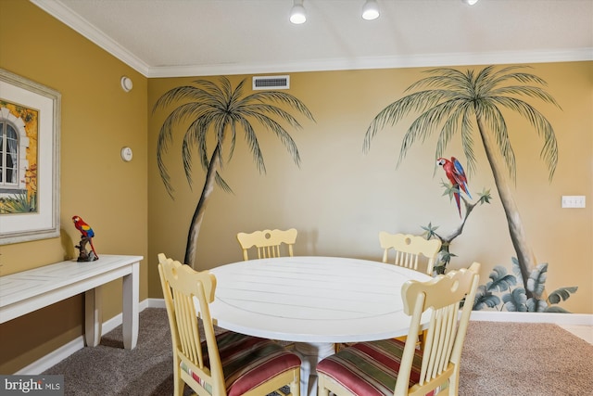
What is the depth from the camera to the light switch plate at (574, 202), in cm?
274.4
